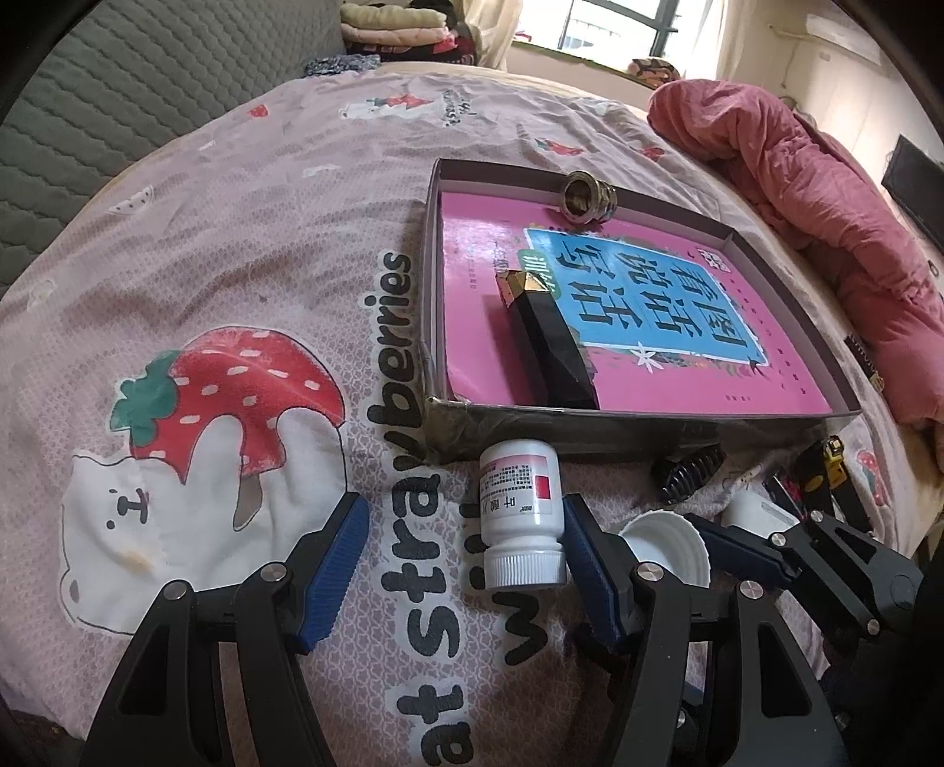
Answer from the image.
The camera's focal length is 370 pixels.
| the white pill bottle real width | 2.5 centimetres |
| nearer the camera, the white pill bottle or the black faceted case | The white pill bottle |
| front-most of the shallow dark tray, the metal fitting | The shallow dark tray |
